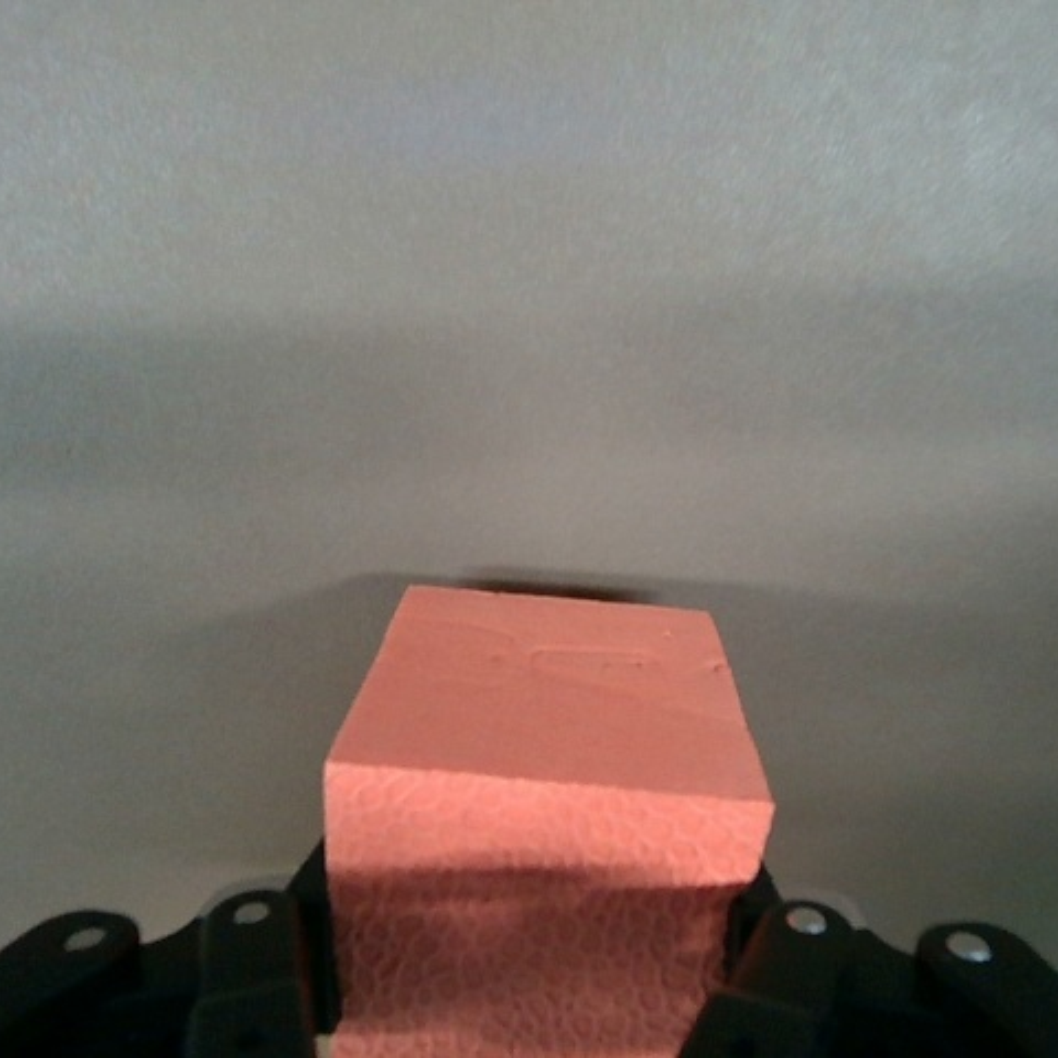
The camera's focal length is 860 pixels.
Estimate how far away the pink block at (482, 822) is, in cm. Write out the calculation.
Actual span ≈ 5.9 cm
Endpoints: (327, 822), (770, 822)
Apparent span = 770 - 327 = 443 px
Distance = focal length × actual span / apparent span = 860 × 5.9 / 443 = 11.5 cm
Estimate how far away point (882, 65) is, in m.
0.159
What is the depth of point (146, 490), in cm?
17.2
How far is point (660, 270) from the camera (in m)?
0.167
